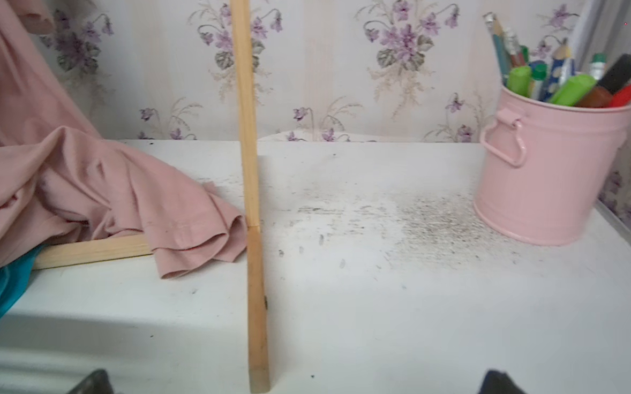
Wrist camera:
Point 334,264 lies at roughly 12.0 in from the camera.
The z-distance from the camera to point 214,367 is 9.1 in.
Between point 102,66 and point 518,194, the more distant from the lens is point 102,66.
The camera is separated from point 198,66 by 19.3 in.
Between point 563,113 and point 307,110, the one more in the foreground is point 563,113.
